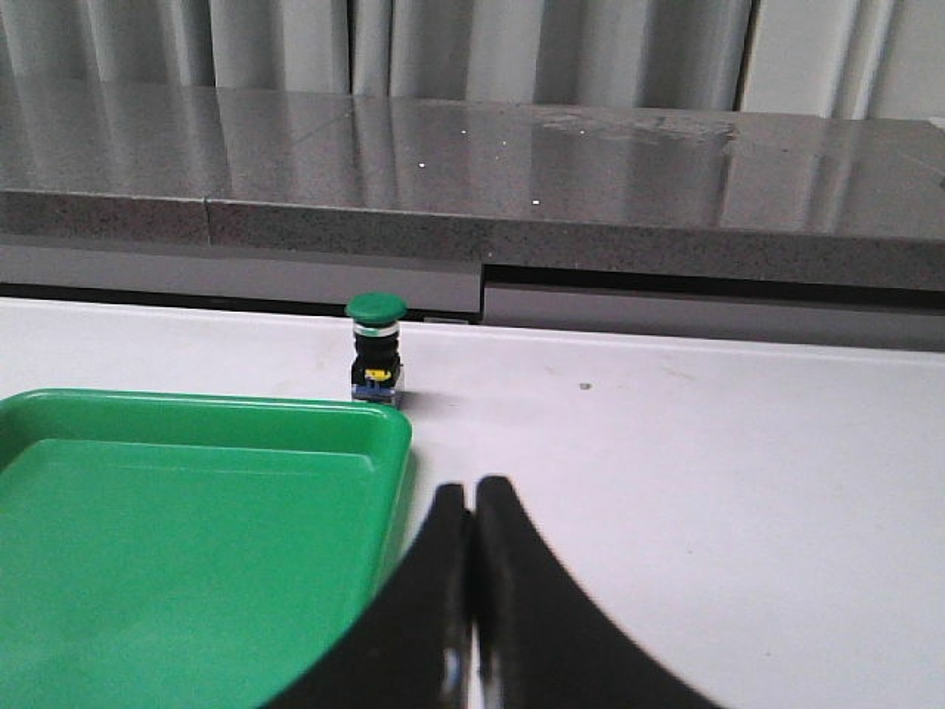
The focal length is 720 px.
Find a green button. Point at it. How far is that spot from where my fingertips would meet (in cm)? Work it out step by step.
Where the fingertips would meet: at (482, 535), depth ≈ 11.7 cm
Green button: at (372, 309), depth ≈ 46.0 cm
Forward = object depth − fingertip depth = 46.0 − 11.7 = 34.3 cm
Right of the fingertips ≈ -6.8 cm
Down from the fingertips ≈ -5.1 cm
Total distance = √(forward² + right² + down²) = √(34.3² + (-6.8)² + (-5.1)²) = 35.3 cm
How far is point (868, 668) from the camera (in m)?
0.32
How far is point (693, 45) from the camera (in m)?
1.08
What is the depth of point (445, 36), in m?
1.09
